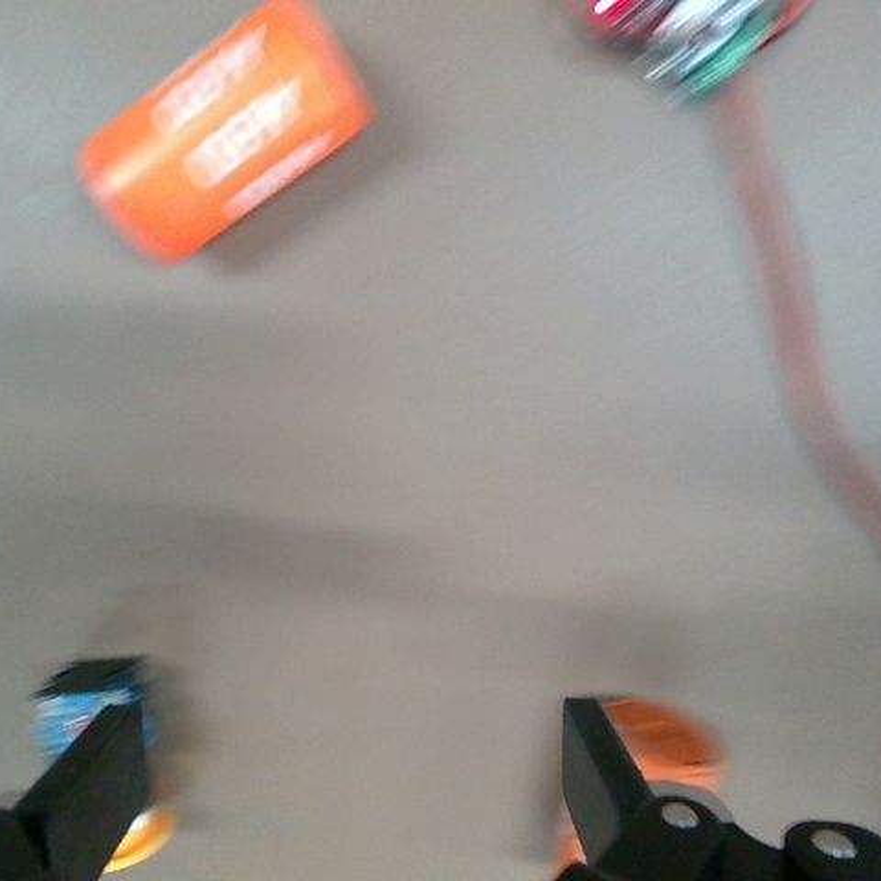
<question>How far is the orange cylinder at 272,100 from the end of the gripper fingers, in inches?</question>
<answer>6.9 inches from the fingertips.</answer>
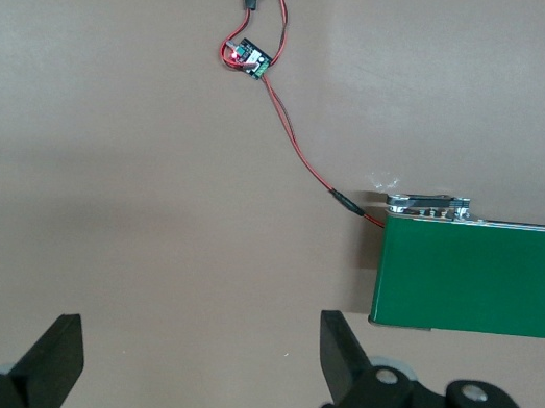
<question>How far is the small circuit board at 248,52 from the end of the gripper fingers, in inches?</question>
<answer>17.3 inches from the fingertips.</answer>
